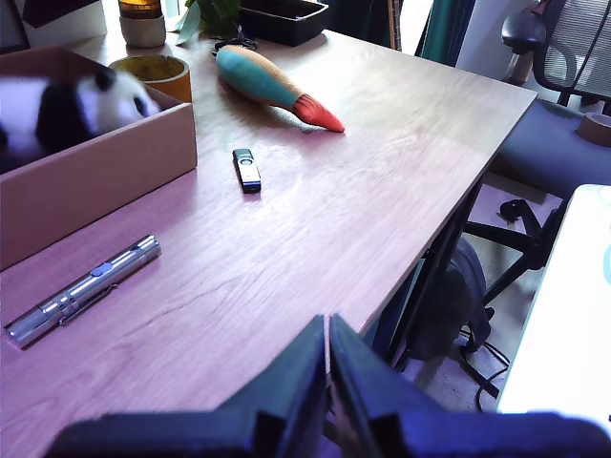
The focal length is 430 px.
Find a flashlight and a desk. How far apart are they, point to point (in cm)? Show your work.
Flashlight: pixel (83, 290), depth ≈ 28.8 cm
Desk: pixel (325, 211), depth ≈ 40.0 cm
Offset across the image ≈ 17.3 cm
Depth offset = 40.0 − 28.8 = 11.2 cm
Total distance = √(offset across the image² + depth offset²) = √(17.3² + 11.2²) = 20.6 cm
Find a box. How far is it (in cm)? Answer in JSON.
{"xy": [94, 176], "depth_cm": 33.7}
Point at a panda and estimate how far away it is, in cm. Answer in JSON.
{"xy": [77, 110], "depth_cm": 36.5}
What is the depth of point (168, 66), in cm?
51.8
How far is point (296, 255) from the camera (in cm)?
35.2
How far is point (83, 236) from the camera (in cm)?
34.6
